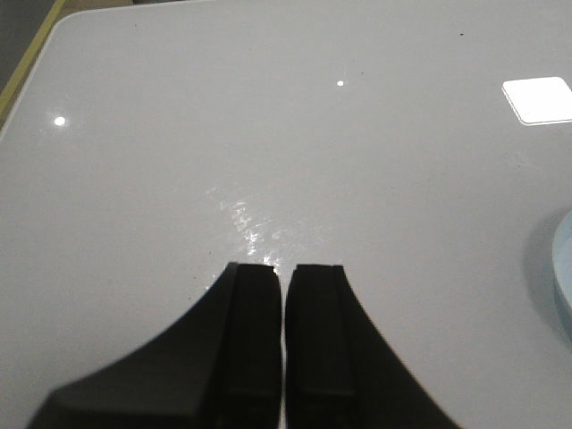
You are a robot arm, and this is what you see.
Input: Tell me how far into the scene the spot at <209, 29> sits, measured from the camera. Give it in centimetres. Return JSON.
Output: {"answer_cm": 68.4}
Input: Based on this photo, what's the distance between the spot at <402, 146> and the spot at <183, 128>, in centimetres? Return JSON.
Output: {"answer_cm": 26.5}
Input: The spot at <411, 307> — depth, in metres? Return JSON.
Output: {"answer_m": 0.375}
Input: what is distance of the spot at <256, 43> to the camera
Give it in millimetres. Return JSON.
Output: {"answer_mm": 651}
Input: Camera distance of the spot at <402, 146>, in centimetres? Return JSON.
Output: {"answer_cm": 49.5}
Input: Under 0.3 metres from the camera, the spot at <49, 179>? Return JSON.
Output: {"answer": false}
